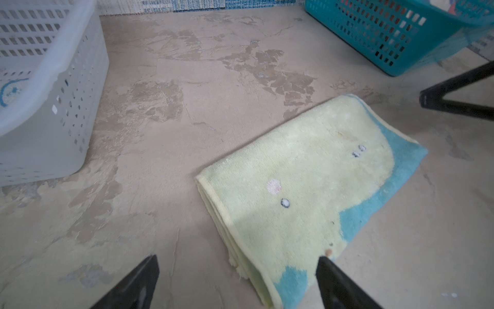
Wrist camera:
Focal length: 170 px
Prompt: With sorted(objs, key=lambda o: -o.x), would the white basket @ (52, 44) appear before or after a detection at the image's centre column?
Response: after

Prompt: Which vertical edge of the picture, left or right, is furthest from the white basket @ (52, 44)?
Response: right

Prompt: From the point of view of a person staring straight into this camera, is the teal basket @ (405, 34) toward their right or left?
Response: left

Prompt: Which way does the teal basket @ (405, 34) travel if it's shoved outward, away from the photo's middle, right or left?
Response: right

